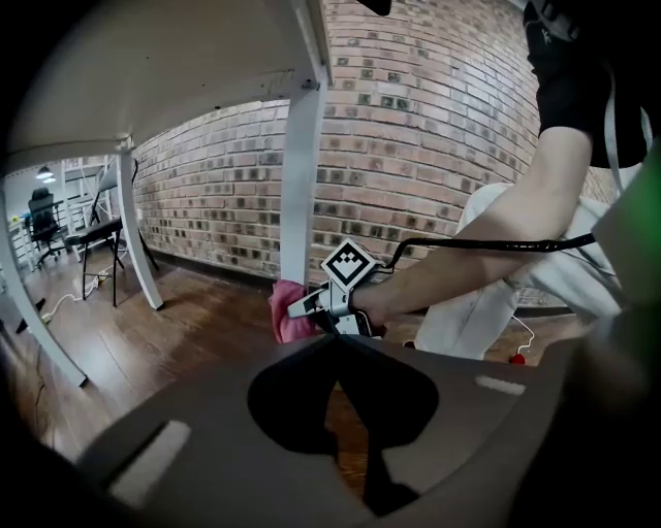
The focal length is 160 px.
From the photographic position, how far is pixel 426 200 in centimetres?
50.6

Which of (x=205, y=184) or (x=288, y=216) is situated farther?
(x=205, y=184)

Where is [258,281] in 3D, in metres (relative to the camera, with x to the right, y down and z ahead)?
(-0.377, 0.112, 0.738)

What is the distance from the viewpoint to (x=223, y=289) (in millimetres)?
714

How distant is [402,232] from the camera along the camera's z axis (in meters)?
0.564

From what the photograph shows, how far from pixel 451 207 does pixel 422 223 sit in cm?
13.4

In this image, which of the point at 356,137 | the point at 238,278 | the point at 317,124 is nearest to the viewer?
the point at 317,124

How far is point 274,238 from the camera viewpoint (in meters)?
0.646

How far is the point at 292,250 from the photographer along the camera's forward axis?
275 mm

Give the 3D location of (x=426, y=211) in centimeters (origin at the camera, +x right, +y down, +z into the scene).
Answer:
(34.5, -17.6, 52.1)

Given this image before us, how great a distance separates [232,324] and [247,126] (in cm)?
80.6

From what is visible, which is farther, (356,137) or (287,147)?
(356,137)

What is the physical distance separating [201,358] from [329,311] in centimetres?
50.9

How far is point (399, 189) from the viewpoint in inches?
19.92

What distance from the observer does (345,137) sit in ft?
1.514

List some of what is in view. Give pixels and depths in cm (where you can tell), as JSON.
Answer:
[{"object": "cloth", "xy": [283, 317], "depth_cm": 28.5}, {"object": "leg", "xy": [302, 176], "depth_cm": 22.5}, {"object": "chair", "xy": [98, 232]}]

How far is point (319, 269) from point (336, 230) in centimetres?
18.8

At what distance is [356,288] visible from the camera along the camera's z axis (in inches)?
9.47
